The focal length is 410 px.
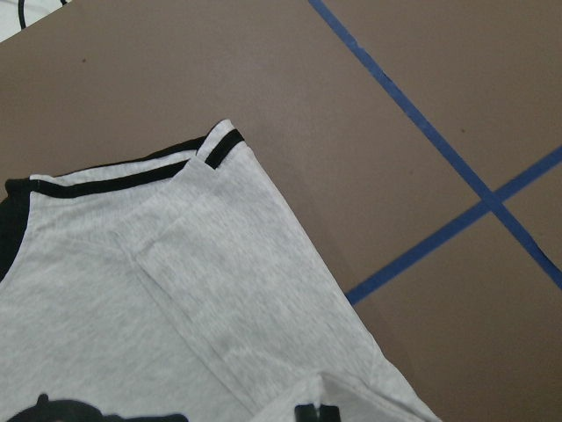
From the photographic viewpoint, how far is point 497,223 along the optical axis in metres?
0.30

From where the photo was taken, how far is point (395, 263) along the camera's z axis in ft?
0.98

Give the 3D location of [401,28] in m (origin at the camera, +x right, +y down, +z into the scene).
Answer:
(0.107, -0.162, 0.363)

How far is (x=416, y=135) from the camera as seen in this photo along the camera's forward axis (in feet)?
1.08

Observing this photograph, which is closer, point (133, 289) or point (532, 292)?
point (532, 292)

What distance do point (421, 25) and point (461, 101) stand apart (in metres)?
0.08

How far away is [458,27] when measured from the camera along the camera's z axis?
1.167 ft

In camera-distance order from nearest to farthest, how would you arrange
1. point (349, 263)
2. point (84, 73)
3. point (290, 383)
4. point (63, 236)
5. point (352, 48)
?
point (290, 383)
point (349, 263)
point (63, 236)
point (352, 48)
point (84, 73)

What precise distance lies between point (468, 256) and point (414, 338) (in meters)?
0.07

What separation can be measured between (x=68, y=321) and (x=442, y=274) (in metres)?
0.28

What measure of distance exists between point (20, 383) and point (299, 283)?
221 millimetres

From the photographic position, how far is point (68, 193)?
346 millimetres

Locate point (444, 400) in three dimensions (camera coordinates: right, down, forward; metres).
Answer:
(0.107, 0.125, 0.266)

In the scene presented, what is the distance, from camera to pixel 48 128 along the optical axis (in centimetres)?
37.4

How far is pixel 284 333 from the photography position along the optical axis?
28.6 cm

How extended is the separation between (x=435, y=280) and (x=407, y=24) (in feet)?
0.75

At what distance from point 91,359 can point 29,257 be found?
0.10 meters

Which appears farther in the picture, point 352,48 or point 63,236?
point 352,48

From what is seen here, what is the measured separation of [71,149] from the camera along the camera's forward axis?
36.3 centimetres

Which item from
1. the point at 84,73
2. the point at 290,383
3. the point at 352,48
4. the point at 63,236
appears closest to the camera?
the point at 290,383

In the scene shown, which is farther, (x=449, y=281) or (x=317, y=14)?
(x=317, y=14)

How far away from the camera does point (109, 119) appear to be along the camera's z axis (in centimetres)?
36.9

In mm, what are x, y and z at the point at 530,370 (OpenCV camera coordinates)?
(163, 106, 266)
